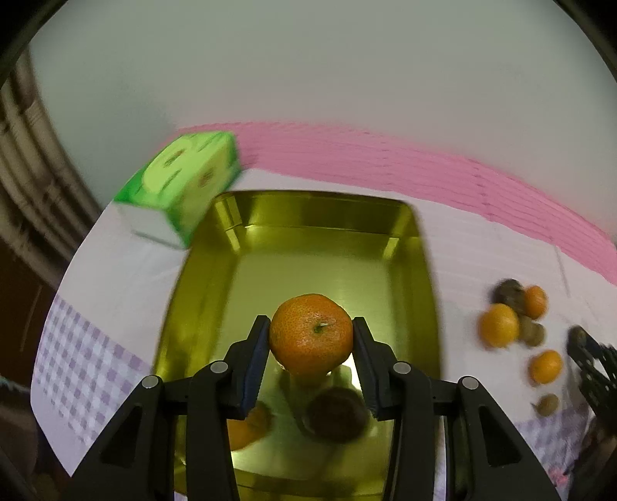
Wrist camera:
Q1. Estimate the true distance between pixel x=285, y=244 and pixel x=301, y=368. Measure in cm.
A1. about 14.3 cm

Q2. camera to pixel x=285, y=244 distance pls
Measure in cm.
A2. about 22.6 cm

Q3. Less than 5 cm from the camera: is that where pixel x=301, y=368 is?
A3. no

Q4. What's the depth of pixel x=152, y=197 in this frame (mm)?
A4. about 184 mm

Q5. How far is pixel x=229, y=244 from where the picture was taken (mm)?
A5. about 224 mm

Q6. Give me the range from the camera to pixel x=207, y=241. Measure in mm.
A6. about 192 mm

